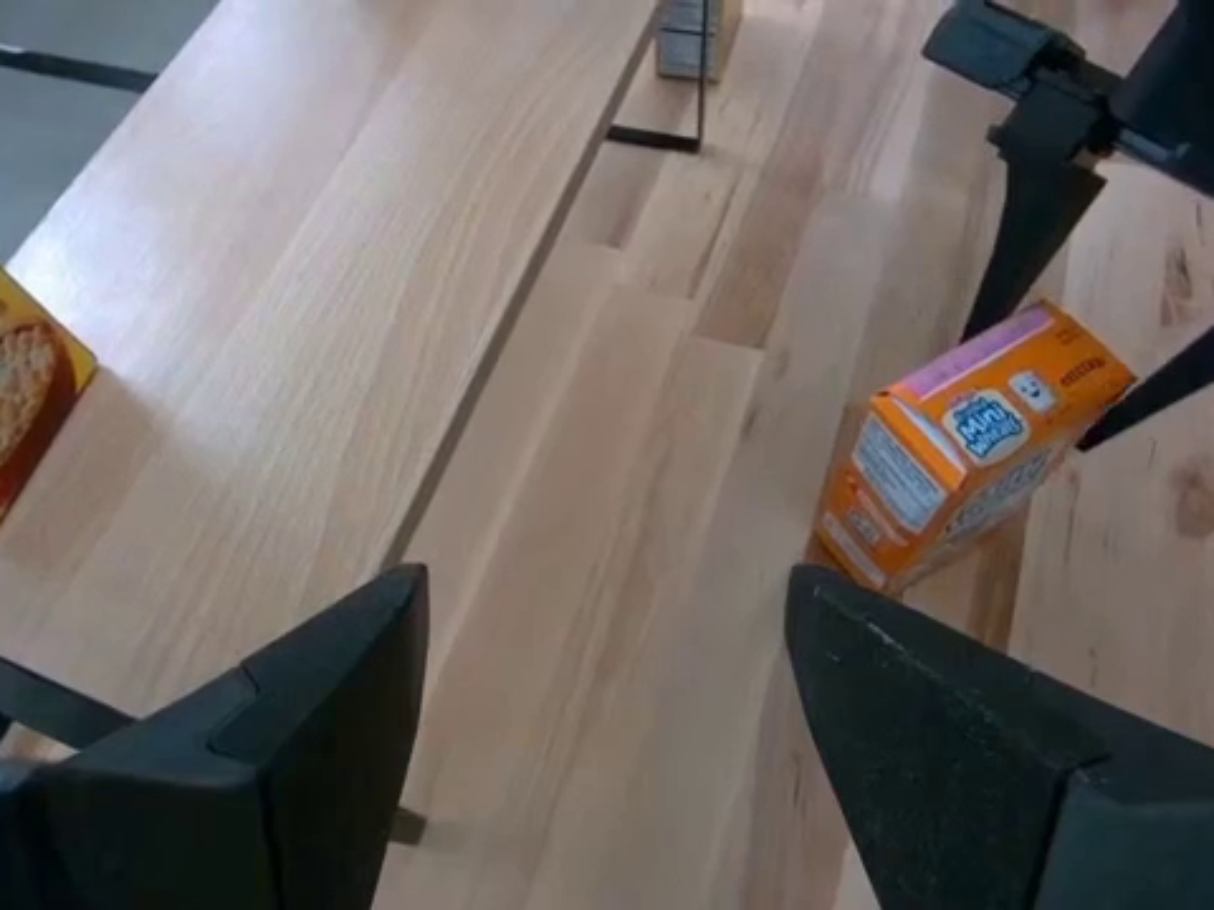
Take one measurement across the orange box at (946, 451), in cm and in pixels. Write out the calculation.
True size ≈ 13.1 cm
Edge pixels: (820, 539), (1103, 344)
Apparent size = √((1103 - 820)² + (539 - 344)²) = 344 px
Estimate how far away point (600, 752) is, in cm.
34.2
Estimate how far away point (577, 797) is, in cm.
33.5
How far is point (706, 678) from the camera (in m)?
0.350
